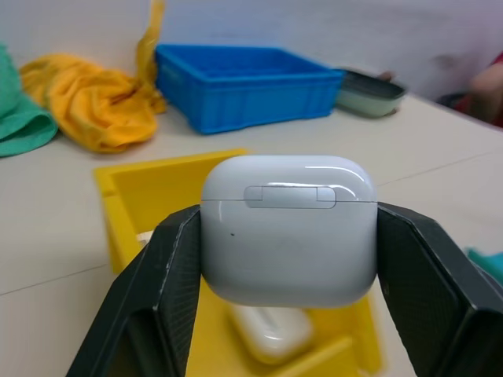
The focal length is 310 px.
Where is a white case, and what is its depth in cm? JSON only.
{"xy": [288, 228], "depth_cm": 8.5}
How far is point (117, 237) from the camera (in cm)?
17.4
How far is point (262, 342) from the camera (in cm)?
18.0
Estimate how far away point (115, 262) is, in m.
0.226
